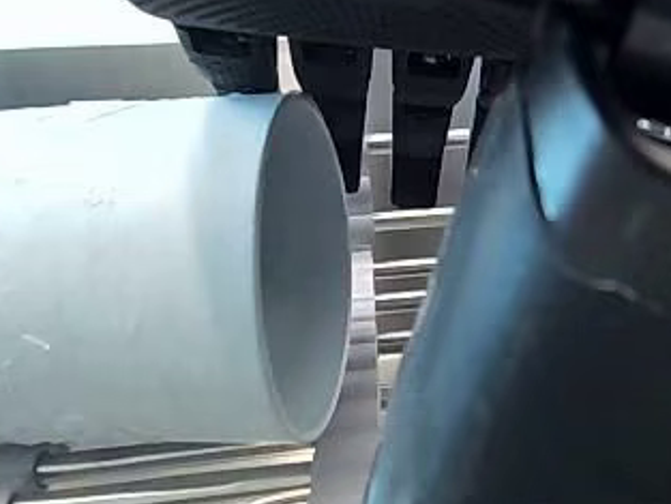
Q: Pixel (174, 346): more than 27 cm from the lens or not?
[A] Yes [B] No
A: B
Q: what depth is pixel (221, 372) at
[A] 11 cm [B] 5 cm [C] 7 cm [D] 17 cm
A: A
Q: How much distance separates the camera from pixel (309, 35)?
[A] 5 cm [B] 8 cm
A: B
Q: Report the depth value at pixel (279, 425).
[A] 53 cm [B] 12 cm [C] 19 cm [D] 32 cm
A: B
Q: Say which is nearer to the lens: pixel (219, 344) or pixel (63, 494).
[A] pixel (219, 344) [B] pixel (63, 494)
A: A
